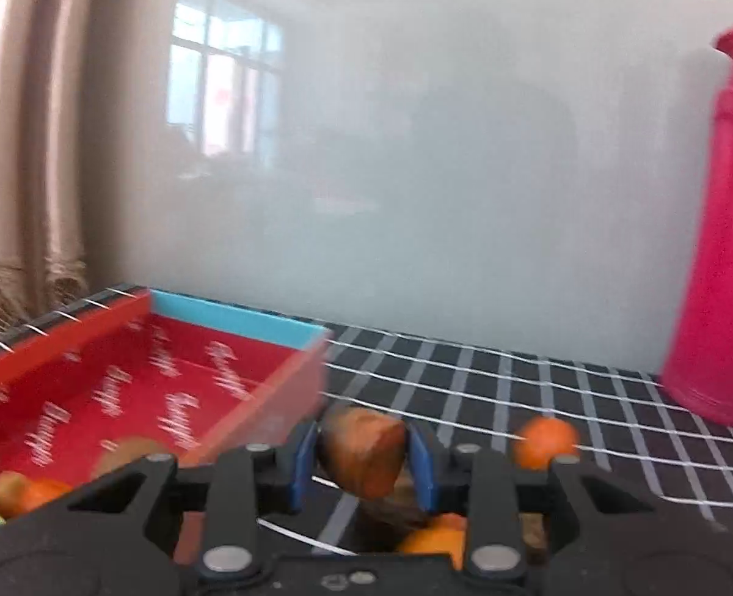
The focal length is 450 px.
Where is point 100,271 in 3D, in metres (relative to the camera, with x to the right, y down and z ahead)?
(-0.428, -0.047, 0.644)

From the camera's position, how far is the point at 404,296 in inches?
20.34

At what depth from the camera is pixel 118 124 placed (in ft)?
1.87

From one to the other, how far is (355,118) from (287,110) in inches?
3.35

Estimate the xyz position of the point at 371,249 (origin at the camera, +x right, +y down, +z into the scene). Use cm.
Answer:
(0.5, -5.5, 51.5)

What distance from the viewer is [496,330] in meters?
0.49

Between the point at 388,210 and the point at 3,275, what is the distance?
1.782 ft

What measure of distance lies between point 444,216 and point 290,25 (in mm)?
297

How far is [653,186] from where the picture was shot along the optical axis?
406mm

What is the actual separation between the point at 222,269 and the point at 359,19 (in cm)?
35.7

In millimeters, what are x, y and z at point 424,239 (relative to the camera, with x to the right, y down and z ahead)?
(63, -64, 495)

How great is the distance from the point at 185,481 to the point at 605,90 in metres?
0.50

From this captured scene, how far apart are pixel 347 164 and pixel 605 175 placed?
0.927 ft

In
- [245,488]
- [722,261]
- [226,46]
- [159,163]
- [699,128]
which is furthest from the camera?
[159,163]

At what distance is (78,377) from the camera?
0.29m

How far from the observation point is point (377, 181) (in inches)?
19.43

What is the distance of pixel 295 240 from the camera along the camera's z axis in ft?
1.76

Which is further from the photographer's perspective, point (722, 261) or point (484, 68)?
point (484, 68)

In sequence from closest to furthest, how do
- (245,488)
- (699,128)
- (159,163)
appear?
(245,488) → (699,128) → (159,163)

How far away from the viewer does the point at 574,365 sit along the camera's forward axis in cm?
43.9

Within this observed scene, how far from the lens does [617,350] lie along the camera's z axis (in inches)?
18.03

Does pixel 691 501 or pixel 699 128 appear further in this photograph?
pixel 699 128

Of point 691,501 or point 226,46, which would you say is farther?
point 226,46
